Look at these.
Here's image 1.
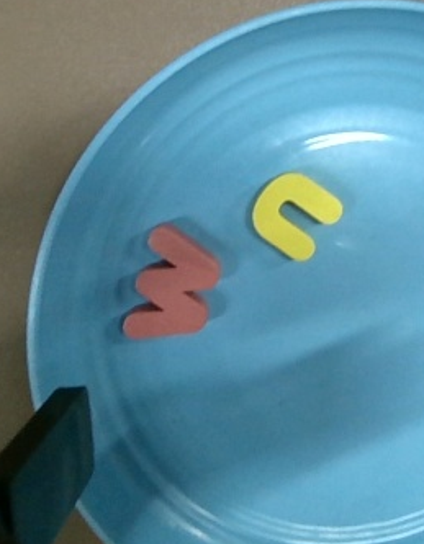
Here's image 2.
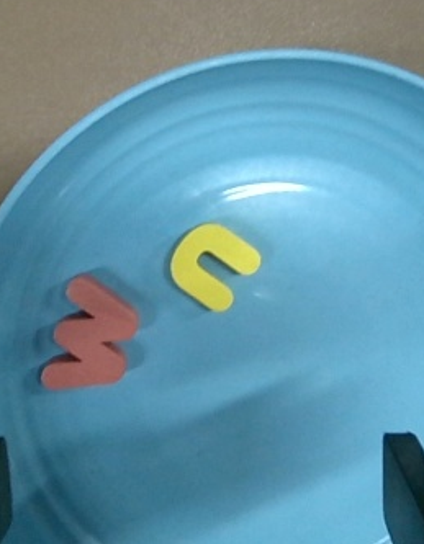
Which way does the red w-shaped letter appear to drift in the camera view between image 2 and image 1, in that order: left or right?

Right.

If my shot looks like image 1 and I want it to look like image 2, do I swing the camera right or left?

Right.

